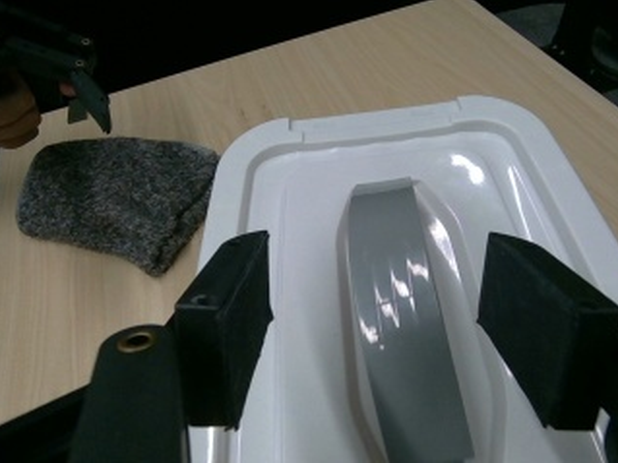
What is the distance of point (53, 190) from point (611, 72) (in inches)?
67.20

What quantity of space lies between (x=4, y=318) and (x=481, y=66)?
0.513m

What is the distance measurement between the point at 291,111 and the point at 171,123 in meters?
0.133

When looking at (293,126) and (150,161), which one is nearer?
(293,126)

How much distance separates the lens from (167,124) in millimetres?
467

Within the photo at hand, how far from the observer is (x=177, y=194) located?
37.1 centimetres

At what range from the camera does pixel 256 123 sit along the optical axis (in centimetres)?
45.0

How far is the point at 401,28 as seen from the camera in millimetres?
527

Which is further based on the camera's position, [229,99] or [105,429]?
[229,99]

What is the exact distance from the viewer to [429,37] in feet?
1.663

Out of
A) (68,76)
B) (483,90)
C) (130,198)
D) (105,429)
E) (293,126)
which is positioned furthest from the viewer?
(483,90)

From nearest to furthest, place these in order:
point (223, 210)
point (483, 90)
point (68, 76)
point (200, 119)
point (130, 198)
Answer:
1. point (223, 210)
2. point (68, 76)
3. point (130, 198)
4. point (483, 90)
5. point (200, 119)

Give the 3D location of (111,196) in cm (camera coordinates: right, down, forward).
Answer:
(-16.4, -2.9, 36.0)

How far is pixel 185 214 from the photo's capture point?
366 mm

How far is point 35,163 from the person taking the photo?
0.384 m

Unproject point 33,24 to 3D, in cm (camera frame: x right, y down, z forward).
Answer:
(-19.2, -14.5, 30.5)

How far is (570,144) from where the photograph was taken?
1.214 feet

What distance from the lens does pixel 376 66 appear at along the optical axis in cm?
48.4

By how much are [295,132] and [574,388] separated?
0.188 m

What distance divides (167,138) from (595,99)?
17.30 inches

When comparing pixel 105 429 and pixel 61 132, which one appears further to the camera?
pixel 61 132

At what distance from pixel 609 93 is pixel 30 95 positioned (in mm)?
1714

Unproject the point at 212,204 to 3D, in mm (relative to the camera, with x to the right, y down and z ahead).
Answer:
(-46, -13, 207)
